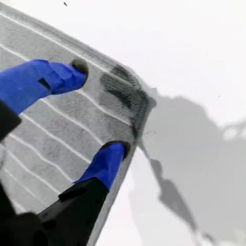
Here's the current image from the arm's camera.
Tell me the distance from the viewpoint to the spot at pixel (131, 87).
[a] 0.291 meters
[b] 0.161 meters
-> b
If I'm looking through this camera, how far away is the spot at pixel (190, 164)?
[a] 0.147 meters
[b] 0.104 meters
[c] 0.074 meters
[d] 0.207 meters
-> a
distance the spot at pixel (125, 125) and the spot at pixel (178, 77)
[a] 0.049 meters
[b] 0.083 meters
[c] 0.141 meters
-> a
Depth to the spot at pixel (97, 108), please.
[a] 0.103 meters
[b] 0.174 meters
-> b
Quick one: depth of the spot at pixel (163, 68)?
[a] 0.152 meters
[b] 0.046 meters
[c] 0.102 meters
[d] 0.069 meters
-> a
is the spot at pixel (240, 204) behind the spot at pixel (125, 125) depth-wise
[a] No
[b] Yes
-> a
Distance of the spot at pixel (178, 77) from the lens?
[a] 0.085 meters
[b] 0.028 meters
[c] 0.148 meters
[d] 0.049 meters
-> c
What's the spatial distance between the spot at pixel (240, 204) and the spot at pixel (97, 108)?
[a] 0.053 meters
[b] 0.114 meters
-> b
